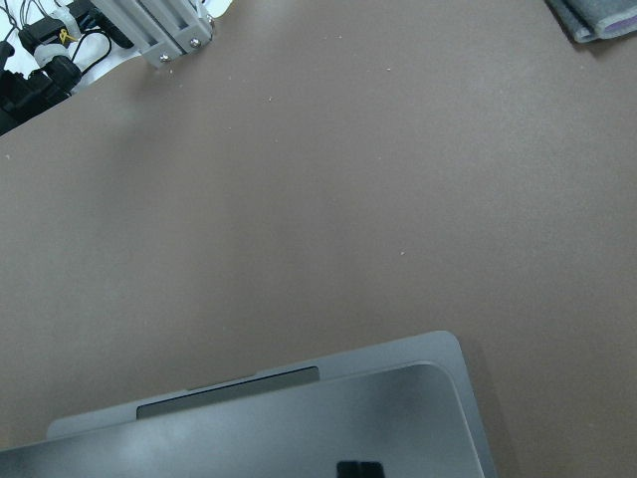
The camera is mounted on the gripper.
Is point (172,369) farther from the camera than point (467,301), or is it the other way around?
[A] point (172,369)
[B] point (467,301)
A
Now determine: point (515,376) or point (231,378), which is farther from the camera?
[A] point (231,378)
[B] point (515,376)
A
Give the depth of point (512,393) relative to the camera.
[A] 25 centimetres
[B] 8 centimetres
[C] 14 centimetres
A
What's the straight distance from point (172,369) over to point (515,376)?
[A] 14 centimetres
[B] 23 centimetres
B
